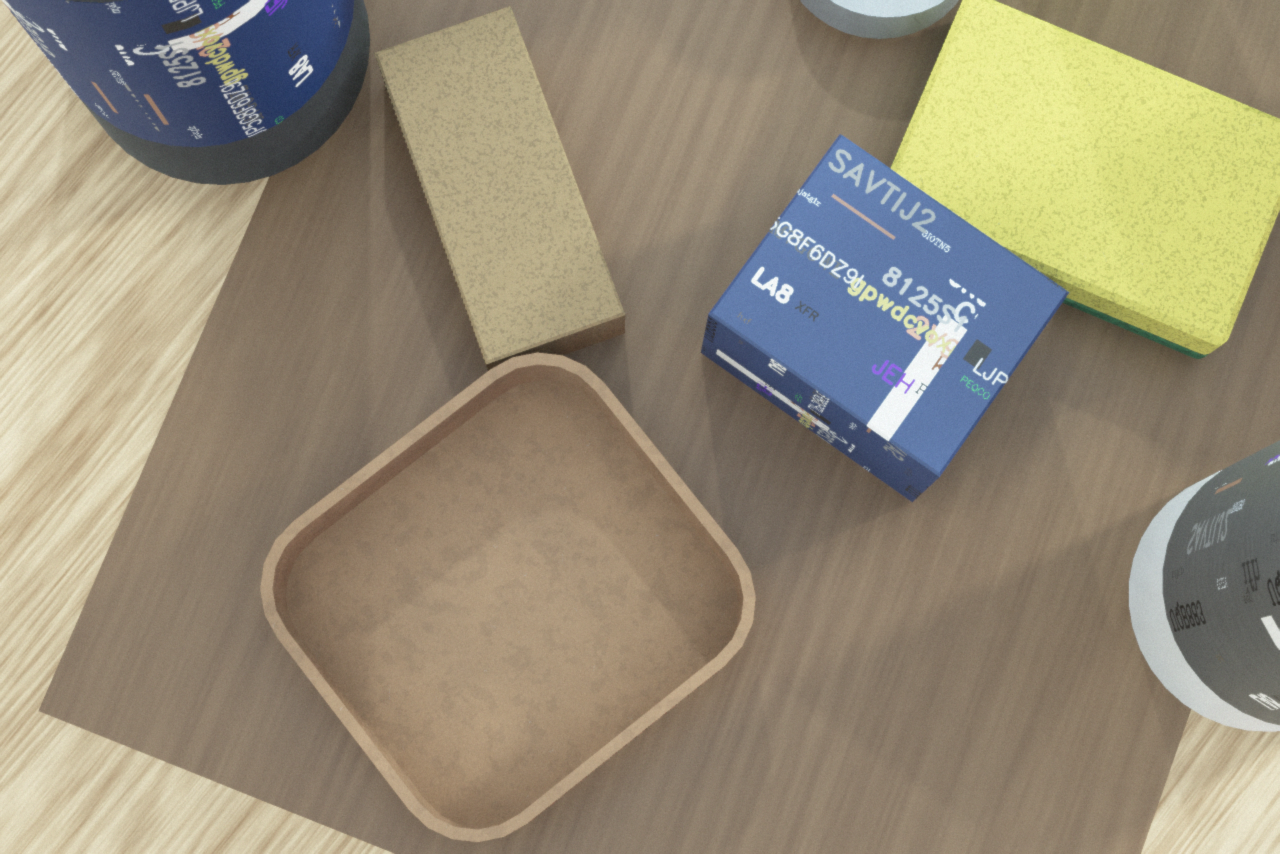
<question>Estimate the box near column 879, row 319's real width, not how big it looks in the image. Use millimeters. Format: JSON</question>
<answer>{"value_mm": 75}</answer>
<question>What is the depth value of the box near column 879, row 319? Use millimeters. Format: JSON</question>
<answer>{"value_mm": 589}</answer>
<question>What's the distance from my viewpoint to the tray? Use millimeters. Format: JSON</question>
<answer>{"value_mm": 629}</answer>
